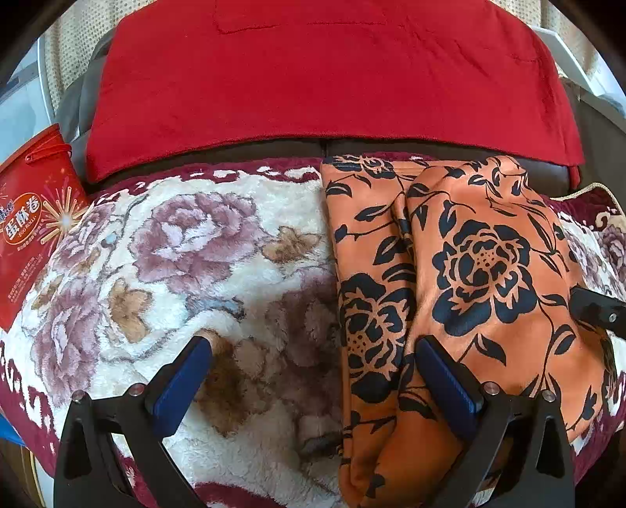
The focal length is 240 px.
Q1. Next, the distance between the point at (x=249, y=441) and the point at (x=380, y=428). Use cm. Round it. Number only.
A1. 9

Q2. Range to the point at (x=409, y=307), in cm? Round it. Number only.
A2. 13

Q3. What's the spatial distance between the point at (x=398, y=277) and the point at (x=409, y=307), in cm? Round it. Number only.
A3. 2

Q4. Between the point at (x=249, y=441) and the point at (x=187, y=86), which is nearer the lens?
A4. point at (x=249, y=441)

Q5. Tell me if the point at (x=380, y=428) is farther away than the point at (x=247, y=403). True or false?
A5. false

Q6. What depth does the camera see the point at (x=325, y=464) at, in cm? Round it. Number only.
A6. 11

Q7. Give the depth of the point at (x=398, y=277) relative to the camera. Use cm. Round it. Number only.
A7. 14

